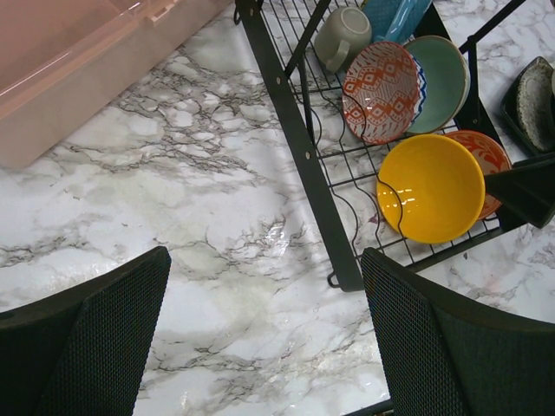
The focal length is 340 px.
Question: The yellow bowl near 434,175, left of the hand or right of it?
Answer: right

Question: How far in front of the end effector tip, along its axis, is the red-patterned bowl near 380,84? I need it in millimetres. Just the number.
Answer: 331

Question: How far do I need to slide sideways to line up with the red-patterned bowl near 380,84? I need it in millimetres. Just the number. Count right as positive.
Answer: +138

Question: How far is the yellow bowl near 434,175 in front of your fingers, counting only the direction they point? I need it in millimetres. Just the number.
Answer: 204

